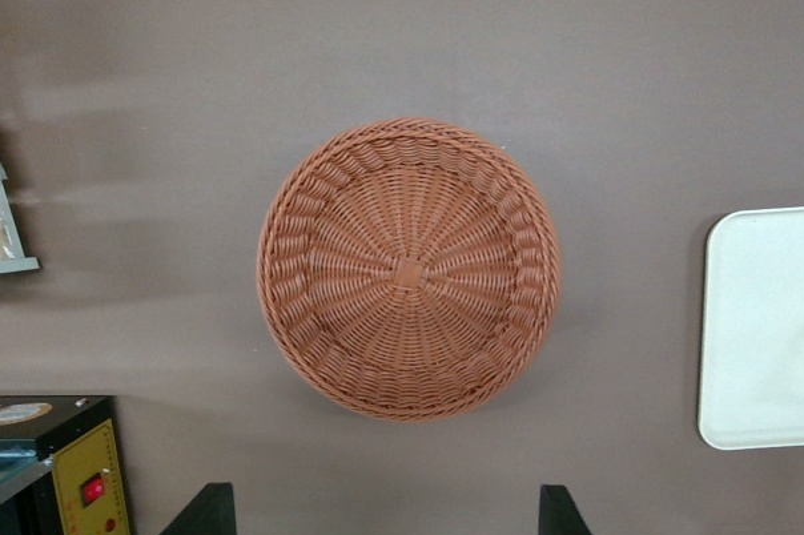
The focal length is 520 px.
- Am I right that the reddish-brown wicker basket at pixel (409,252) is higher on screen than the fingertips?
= yes
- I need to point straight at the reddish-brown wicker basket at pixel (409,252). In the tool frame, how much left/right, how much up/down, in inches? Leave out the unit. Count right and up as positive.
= (-0.3, 2.6)
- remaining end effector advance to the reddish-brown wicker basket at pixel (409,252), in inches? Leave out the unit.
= 15.2
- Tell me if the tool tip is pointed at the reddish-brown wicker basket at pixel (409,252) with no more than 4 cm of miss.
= no
